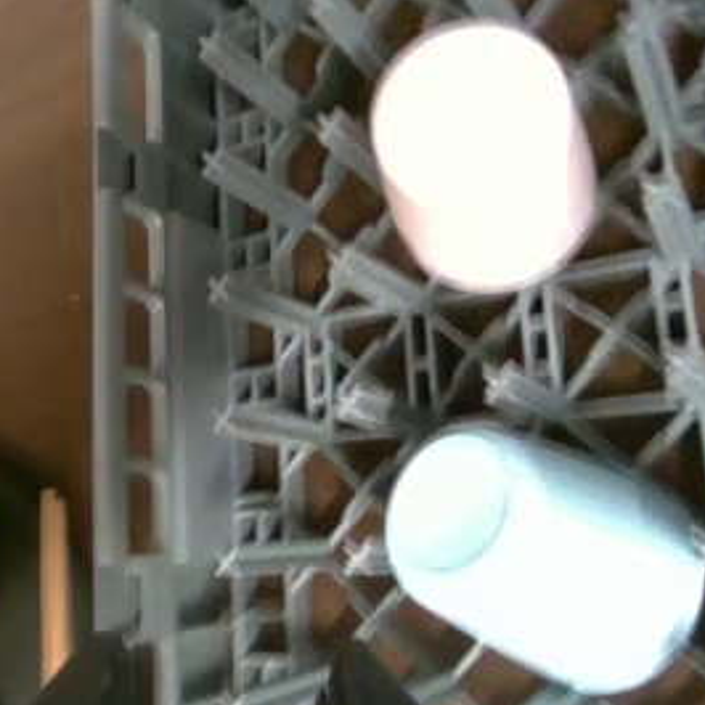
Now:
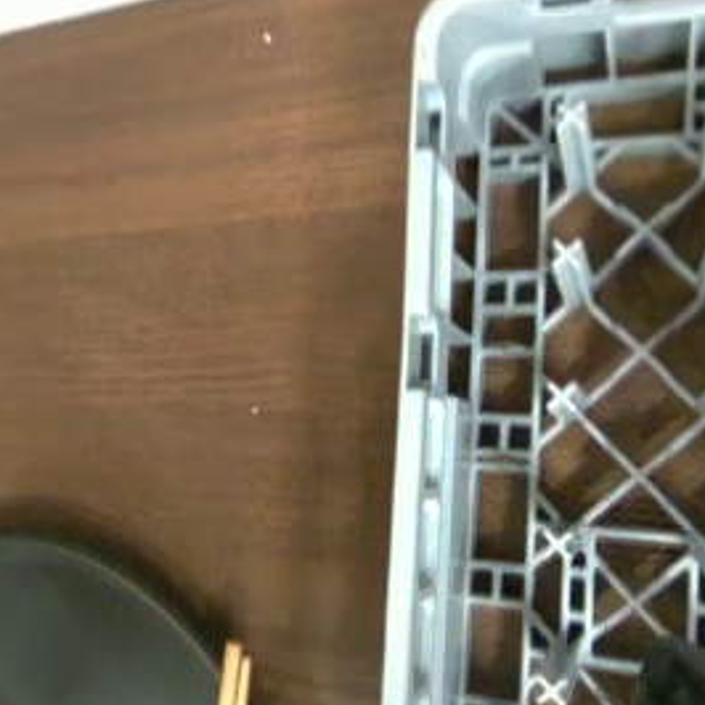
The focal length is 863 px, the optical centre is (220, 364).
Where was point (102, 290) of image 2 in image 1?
out of view
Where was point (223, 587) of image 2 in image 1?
[62, 460]
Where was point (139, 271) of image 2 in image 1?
out of view
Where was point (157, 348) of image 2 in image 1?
[4, 268]
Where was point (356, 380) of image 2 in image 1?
hidden
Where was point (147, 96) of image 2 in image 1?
out of view
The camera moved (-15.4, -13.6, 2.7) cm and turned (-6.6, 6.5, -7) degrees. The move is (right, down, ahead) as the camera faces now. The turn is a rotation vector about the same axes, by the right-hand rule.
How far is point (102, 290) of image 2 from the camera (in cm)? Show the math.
In image 1: out of view, so can't triangulate
Estimated depth ≈ 52.4 cm
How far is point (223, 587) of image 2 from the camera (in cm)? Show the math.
In image 1: (62, 460)
Lens distortion: small
With the camera's turn undone = (62, 460) rotated by (6.6, -6.5, 7) degrees = (-45, 335)
Parallax in x = -45 - 223 = -268 px
Pixels from centre = -45 - 220 = -265 px
Depth = (focal length · move right - pixels from centre · move ahead) / parallax = (863 · (-15.4) - (-265) · 2.7) / (-268) = (-13290.2 - (-715.5)) / (-268) = -12574.7 / (-268) = 46.9 cm
